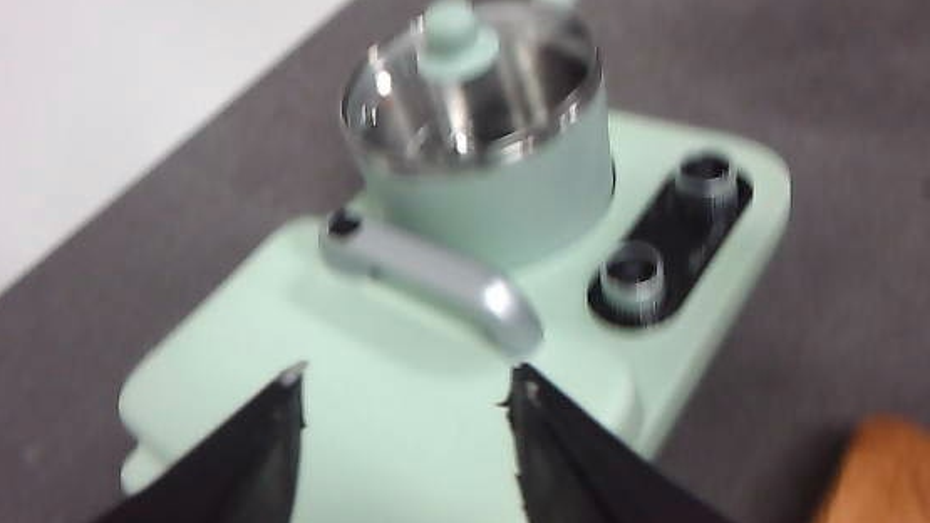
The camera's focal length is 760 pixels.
Test item: indicate whether the mint-green small steamer at (488, 176) is located left or right of the gripper.
right
Would the hand remain short of the mint-green small steamer at (488, 176) following a 530 mm forward move along its axis?
no
